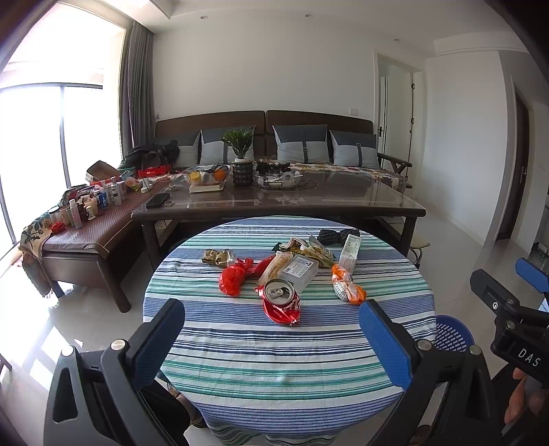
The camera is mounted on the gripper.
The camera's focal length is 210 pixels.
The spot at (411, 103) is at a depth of 2.1 meters.
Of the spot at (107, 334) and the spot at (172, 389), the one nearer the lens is the spot at (172, 389).
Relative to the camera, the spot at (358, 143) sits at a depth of 2.0 meters.
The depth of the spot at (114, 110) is 1.5 meters.
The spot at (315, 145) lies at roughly 2.0 meters from the camera.
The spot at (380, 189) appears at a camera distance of 1.0 meters.
